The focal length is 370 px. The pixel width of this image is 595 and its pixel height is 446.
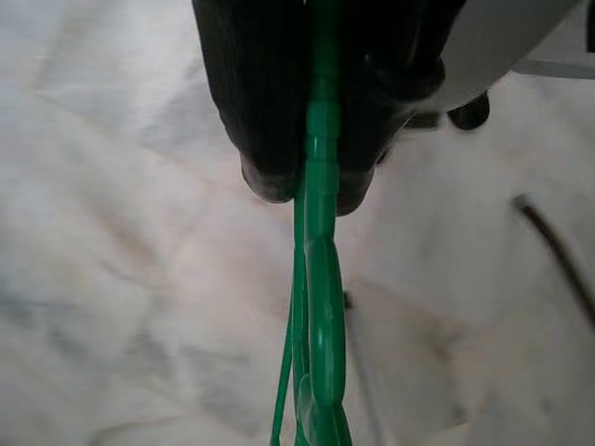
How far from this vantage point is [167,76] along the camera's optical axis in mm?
577

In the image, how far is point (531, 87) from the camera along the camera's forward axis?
608 millimetres

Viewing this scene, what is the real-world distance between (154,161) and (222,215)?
0.137 metres

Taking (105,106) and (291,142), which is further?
(105,106)

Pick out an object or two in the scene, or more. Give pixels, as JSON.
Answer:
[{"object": "green hanger", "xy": [321, 308]}]

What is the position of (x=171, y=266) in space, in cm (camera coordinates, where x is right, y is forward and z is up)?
(-20.4, 60.2, -5.8)

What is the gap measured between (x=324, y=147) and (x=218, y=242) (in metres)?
0.551

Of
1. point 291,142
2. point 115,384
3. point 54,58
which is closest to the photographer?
point 291,142

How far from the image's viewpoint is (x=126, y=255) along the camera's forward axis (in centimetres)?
60.9

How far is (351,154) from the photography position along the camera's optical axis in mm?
68

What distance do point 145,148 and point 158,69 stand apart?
0.410 ft

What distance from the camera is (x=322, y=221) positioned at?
65mm

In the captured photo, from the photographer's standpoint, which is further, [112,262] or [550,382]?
[550,382]

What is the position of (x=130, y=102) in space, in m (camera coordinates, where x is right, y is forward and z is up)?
(-0.260, 0.577, 0.202)

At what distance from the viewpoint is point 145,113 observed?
1.901 feet

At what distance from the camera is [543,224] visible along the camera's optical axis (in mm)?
586

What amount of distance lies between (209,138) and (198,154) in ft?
0.101

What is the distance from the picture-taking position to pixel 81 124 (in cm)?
58.1
